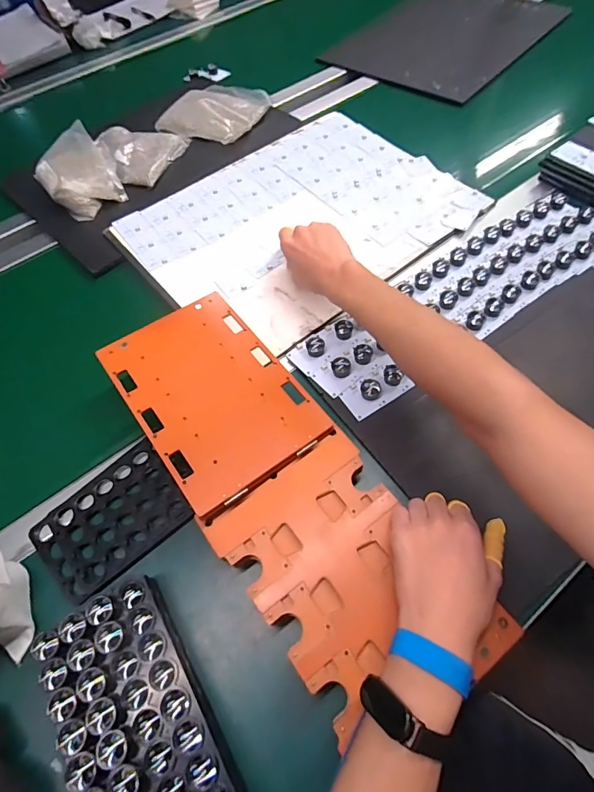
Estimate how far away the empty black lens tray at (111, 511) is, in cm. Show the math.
Endpoints: (49, 572), (171, 476)
Actual size ≈ 16.2 cm
Size in pixels = √((171 - 49)² + (572 - 476)²) = 155 px
Focal length ≈ 430 px
Distance from the camera = focal length · actual size / size in pixels = 430 · 16.2 / 155 = 44.9 cm
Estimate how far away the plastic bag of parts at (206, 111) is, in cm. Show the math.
Endpoints: (155, 126), (270, 103)
Actual size ≈ 22.5 cm
Size in pixels = √((270 - 155)² + (126 - 103)²) = 117 px
Distance from the camera = focal length · actual size / size in pixels = 430 · 22.5 / 117 = 82.7 cm
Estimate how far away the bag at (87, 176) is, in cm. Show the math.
Endpoints: (64, 131), (124, 202)
Actual size ≈ 15.6 cm
Size in pixels = √((124 - 64)² + (202 - 131)²) = 93 px
Distance from the camera = focal length · actual size / size in pixels = 430 · 15.6 / 93 = 72.1 cm
